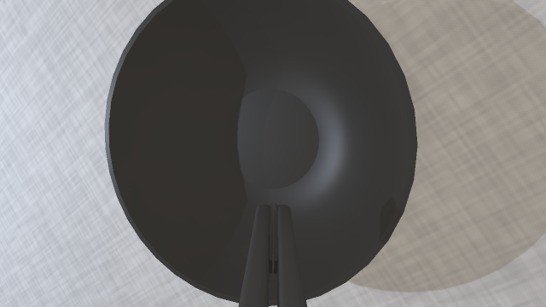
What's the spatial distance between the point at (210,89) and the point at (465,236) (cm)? ~17.5 cm
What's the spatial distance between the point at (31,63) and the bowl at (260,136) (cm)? ~22.2 cm
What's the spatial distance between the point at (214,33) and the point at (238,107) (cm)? ~4.7 cm
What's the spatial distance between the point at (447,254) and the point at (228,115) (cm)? ~15.7 cm
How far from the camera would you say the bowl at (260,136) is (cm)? The camera is 19.4 cm from the bowl at (260,136).
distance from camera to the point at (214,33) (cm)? 17.0 cm, roughly.
